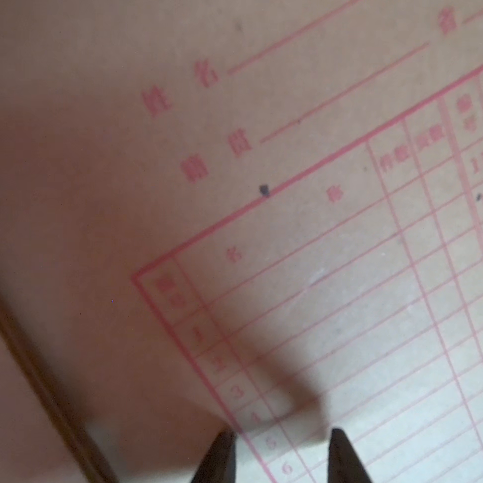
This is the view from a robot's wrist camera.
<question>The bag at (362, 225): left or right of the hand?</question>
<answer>right</answer>
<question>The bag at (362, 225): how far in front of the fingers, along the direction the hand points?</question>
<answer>0.017 m</answer>
